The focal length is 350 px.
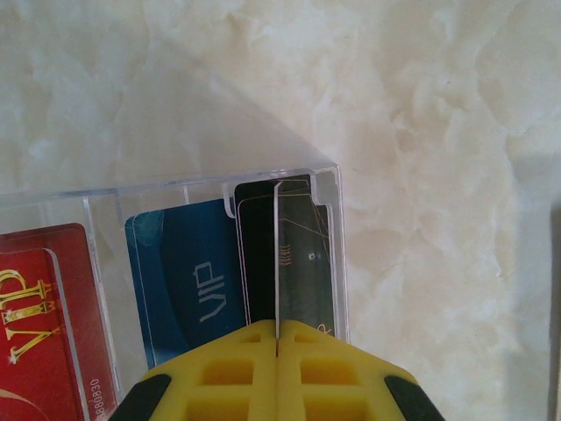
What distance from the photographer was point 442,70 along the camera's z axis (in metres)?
0.13

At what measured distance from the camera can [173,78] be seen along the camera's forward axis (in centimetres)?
16.9

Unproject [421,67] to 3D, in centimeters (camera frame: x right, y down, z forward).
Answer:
(5.8, -5.8, 13.6)

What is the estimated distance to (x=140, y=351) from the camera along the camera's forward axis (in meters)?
0.11

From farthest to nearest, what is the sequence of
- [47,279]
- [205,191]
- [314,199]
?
[205,191] → [314,199] → [47,279]

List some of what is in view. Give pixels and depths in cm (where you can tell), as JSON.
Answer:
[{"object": "red card", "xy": [35, 324], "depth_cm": 10.6}, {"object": "blue card", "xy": [188, 281], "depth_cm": 11.5}, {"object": "clear tray", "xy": [334, 172]}]

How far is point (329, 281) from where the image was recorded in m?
0.15

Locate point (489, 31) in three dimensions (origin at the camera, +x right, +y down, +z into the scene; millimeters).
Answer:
(80, -68, 127)

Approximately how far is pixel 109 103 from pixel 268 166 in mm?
96

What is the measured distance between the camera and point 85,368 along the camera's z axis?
11.5 centimetres

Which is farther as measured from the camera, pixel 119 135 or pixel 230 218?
pixel 119 135

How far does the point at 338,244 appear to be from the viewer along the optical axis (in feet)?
0.52

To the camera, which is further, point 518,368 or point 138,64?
point 138,64

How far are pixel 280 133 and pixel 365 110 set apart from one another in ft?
0.13

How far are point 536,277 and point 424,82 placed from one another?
3.54 inches

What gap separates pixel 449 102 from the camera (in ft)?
0.44

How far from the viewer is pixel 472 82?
131mm

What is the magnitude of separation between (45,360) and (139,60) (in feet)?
0.46
